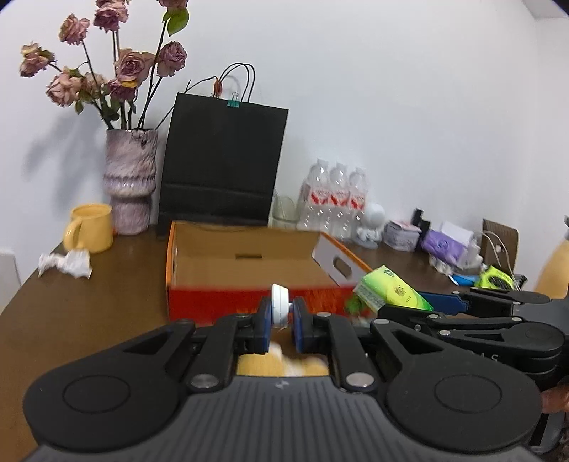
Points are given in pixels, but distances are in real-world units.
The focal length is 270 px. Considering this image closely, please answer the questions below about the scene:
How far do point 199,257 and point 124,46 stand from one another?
58.1 centimetres

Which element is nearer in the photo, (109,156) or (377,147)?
(109,156)

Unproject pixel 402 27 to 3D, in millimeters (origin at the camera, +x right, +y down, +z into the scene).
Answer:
(393, -695, 599)

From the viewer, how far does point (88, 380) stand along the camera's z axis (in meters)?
0.05

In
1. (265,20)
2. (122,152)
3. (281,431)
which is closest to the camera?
(281,431)

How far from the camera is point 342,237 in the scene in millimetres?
806

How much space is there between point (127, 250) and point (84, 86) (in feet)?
1.18

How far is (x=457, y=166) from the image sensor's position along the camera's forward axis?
0.86m

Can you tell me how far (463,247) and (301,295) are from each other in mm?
590

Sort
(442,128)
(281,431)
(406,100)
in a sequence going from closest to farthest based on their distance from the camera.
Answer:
(281,431)
(406,100)
(442,128)

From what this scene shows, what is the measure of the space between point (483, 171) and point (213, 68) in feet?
3.75

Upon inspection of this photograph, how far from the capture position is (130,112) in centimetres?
43.0

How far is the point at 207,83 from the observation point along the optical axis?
54.6cm

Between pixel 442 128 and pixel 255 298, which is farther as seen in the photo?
pixel 442 128

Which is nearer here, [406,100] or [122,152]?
[122,152]

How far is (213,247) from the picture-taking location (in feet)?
1.72

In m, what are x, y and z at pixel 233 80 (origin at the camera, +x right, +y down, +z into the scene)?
(-0.125, -0.397, 0.574)

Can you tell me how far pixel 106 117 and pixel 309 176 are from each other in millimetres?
536

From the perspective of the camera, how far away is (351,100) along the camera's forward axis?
2.200ft

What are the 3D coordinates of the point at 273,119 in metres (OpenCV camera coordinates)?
(-0.021, -0.257, 0.537)

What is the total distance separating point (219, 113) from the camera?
514 millimetres

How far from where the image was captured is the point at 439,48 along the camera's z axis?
0.65m

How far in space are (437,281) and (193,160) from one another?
0.68 metres
